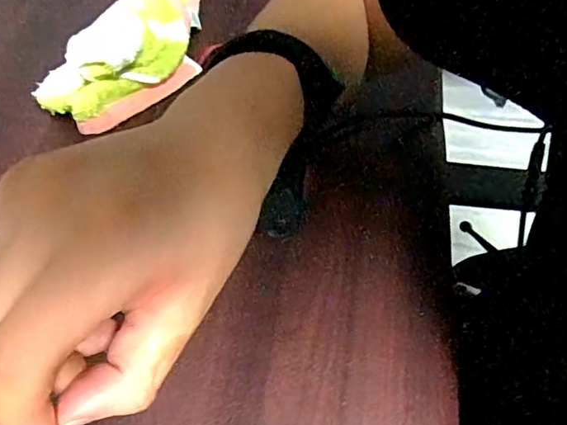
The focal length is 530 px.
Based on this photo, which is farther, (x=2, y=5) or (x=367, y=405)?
(x=2, y=5)

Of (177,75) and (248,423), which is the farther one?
(177,75)

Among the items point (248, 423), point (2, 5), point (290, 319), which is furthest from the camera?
point (2, 5)

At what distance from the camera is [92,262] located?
130 mm

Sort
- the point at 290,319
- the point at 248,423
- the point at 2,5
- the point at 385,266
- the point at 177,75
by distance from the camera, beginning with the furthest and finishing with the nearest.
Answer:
the point at 2,5, the point at 177,75, the point at 385,266, the point at 290,319, the point at 248,423

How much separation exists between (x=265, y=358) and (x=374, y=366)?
0.06 m

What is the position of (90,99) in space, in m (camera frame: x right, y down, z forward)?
(-0.153, -0.089, 0.411)

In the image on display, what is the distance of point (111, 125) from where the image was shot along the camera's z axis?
42.4cm

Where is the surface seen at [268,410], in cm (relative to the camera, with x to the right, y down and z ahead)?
(-0.8, 10.8, 28.2)

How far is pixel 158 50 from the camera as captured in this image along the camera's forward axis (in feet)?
1.46

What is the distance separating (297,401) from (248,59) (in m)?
0.18

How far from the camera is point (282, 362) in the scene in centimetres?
30.0

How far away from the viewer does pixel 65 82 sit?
42.9 centimetres

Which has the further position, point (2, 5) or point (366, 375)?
point (2, 5)

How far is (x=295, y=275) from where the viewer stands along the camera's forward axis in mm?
333

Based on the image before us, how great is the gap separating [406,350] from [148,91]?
11.51 inches

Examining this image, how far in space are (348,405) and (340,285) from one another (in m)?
0.08

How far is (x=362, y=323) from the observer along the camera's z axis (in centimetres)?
32.0

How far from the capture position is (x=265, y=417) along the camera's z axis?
0.919 feet

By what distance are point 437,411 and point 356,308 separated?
0.07 m

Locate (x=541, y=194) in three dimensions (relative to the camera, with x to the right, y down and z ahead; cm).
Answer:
(22.0, -1.5, 47.7)

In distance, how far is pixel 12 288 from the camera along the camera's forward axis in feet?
0.43

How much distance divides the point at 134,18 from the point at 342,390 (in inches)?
13.23
